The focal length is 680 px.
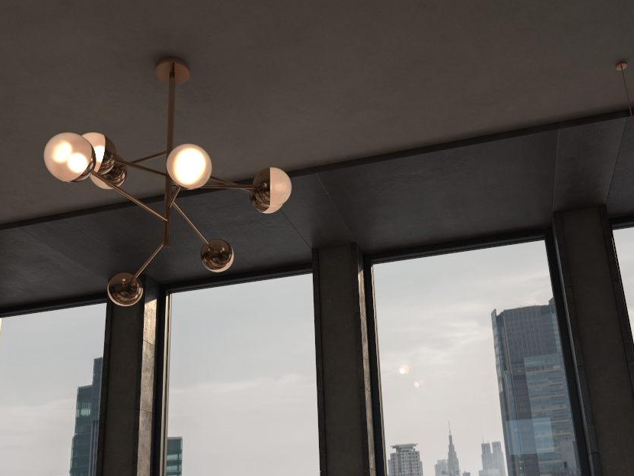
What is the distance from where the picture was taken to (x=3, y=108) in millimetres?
3857

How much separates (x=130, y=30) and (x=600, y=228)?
3546 millimetres

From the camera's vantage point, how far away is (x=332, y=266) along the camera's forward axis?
5537mm

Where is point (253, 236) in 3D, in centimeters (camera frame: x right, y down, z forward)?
(-50, -1, 536)

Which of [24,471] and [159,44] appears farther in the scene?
[24,471]

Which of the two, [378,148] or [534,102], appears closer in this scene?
[534,102]

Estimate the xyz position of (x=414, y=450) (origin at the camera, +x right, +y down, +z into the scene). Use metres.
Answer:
(0.74, 1.62, 5.02)

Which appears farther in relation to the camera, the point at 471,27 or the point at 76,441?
the point at 76,441

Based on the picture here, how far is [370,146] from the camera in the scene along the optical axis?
4.33 metres

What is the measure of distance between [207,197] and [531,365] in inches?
106

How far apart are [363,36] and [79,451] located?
440 cm

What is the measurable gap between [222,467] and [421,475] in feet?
5.36

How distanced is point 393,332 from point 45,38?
330 centimetres

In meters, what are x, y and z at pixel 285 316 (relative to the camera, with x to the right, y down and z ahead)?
(-0.27, 0.67, 5.77)

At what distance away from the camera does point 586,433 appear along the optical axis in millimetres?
4501

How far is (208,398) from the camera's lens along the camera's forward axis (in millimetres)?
5682

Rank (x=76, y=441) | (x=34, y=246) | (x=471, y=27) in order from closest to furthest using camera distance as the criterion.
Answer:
(x=471, y=27) → (x=34, y=246) → (x=76, y=441)

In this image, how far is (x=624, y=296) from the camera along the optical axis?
500cm

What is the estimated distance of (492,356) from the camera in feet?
16.9

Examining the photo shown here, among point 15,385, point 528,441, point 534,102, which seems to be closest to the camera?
point 534,102

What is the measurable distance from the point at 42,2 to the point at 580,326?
153 inches

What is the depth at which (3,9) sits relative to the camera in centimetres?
320

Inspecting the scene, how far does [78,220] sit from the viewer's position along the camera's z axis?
16.4ft
